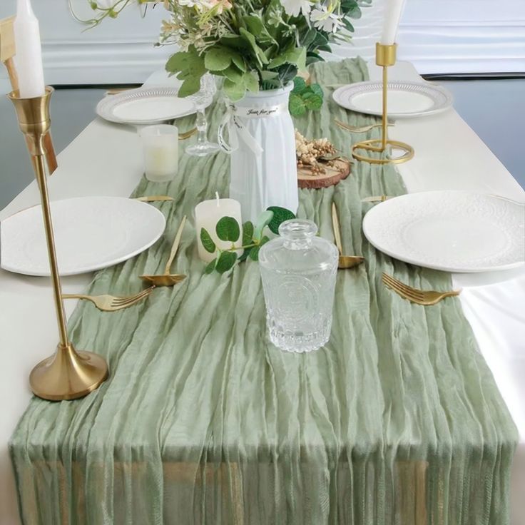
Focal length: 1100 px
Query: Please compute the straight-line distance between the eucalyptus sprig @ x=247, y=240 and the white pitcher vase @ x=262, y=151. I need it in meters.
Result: About 0.17m.
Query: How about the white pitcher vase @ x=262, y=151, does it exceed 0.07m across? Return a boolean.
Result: True
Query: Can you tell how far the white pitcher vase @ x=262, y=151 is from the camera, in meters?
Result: About 1.62m.
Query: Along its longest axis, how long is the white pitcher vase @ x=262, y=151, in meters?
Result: About 0.19m.
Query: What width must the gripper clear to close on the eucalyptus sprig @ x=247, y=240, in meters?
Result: About 0.07m.
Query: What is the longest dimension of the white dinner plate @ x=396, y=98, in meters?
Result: About 0.25m.
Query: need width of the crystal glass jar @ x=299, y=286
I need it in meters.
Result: About 0.09m.
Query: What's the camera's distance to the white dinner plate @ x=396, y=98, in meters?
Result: About 2.34m.
